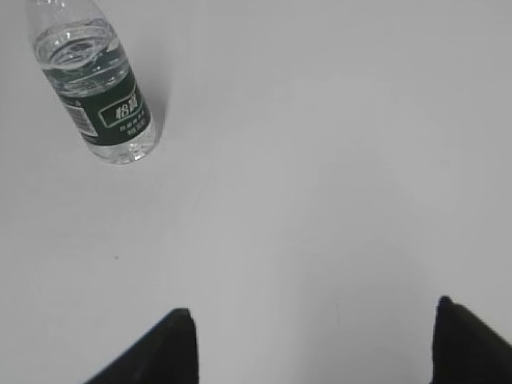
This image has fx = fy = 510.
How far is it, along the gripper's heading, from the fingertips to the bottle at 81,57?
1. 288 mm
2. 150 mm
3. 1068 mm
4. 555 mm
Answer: 1.
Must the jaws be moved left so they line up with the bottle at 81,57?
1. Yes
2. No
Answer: 1.
